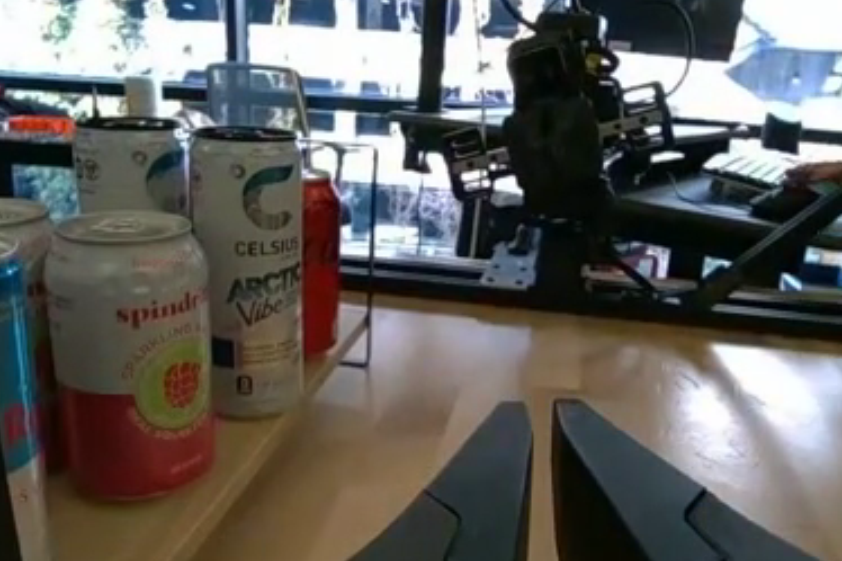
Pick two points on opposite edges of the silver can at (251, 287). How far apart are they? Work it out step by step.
Actual size ≈ 15.5 cm
Edges: (244, 130), (257, 416)
Size in the image = sqrt((257 - 244)^2 + (416 - 130)^2) = 286 px
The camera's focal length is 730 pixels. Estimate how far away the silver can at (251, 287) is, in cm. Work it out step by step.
Depth = focal length * actual size / size in the image = 730 * 15.5 / 286 = 39.6 cm
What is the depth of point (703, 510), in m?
0.070
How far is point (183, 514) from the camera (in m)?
0.322
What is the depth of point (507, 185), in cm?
62.4
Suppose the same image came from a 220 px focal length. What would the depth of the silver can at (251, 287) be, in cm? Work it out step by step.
Depth = focal length * actual size / size in the image = 220 * 15.5 / 286 = 11.9 cm
